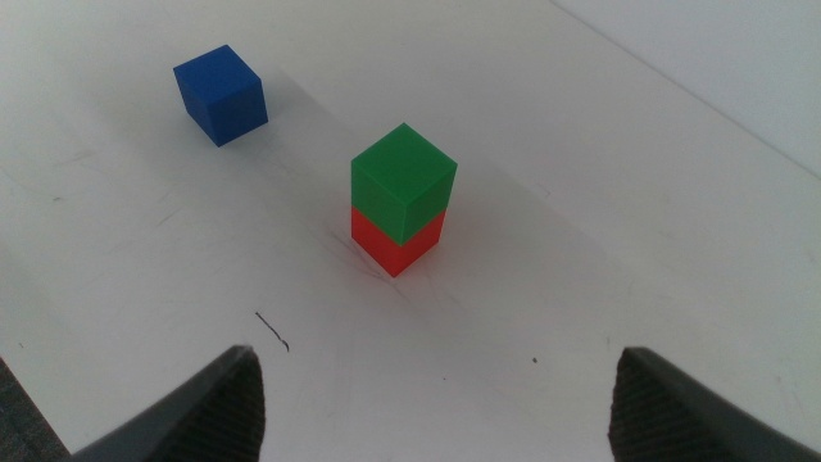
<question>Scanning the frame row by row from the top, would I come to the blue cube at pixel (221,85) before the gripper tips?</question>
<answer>yes</answer>
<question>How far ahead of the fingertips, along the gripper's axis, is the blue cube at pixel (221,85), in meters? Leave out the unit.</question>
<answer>0.370</answer>
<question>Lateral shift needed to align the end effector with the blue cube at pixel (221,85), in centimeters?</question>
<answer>15.8 left</answer>
